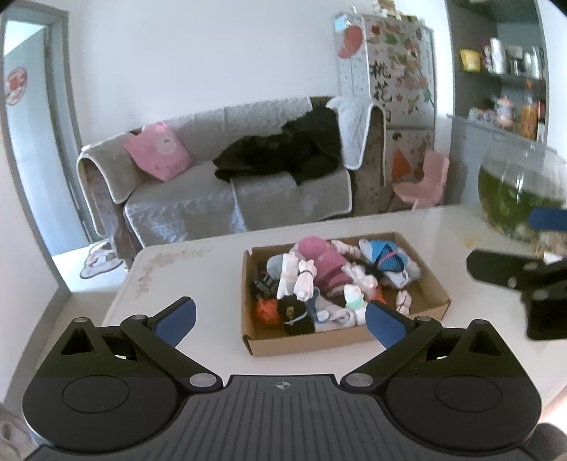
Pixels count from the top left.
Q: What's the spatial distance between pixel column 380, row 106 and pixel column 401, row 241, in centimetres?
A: 89.5 centimeters
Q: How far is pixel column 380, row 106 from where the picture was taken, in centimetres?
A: 108.8 centimeters
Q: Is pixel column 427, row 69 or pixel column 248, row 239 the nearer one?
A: pixel column 248, row 239
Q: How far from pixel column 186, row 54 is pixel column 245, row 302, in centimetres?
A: 177.9 centimeters
